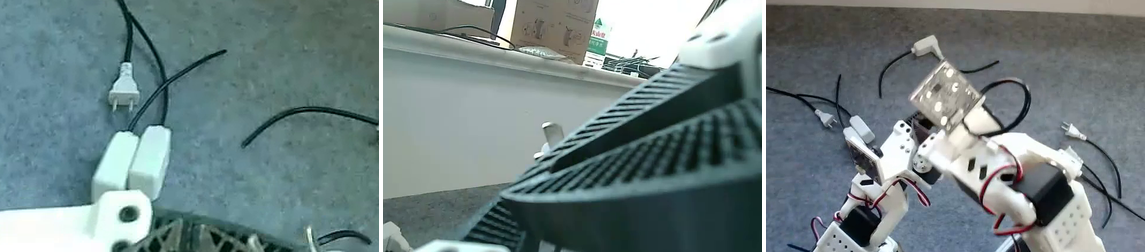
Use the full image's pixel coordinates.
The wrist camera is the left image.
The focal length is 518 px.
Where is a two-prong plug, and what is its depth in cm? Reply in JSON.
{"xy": [124, 94], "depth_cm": 40.8}
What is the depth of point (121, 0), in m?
0.47
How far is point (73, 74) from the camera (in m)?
0.42
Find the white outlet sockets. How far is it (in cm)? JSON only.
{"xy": [136, 164], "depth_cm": 35.5}
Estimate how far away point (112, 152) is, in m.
0.36
